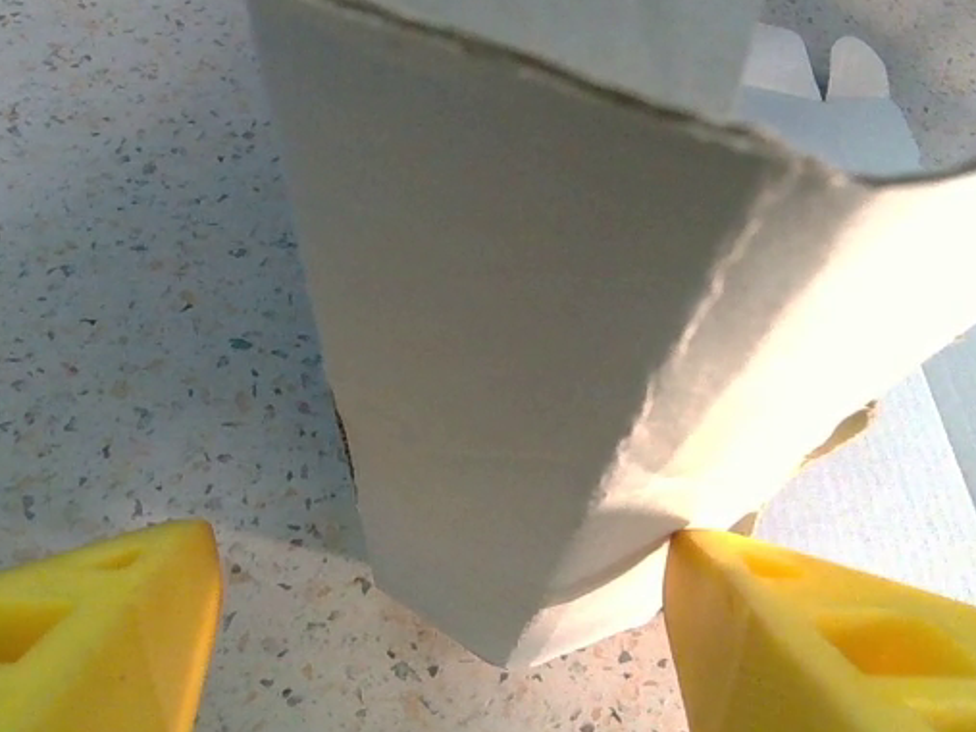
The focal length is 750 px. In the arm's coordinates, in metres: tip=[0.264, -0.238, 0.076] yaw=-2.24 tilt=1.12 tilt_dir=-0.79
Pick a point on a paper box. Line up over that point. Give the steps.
Paper box: at (599, 303)
Spot straight below the gripper: (363, 660)
Offset right in the picture ≈ 0.001 m
Offset up in the picture ≈ 0.006 m
Picture right, in the arm's axes = (cos(yaw), sin(yaw)) = (cos(-2.24), sin(-2.24)) = (-0.620, -0.784)
Picture up, in the arm's axes = (-sin(yaw), cos(yaw)) = (0.784, -0.620)
Move = offset right × picture right + offset up × picture up = 0.001 × (-0.620, -0.784) + 0.006 × (0.784, -0.620) = (0.004, -0.005) m
Target = tip + move = (0.264, -0.238) + (0.004, -0.005) = (0.268, -0.243) m
Distance to move = √(0.004² + (-0.005)²) = 0.006 m
Lined up before moving (within 0.02 m)? 0.006 < 0.02, so yes
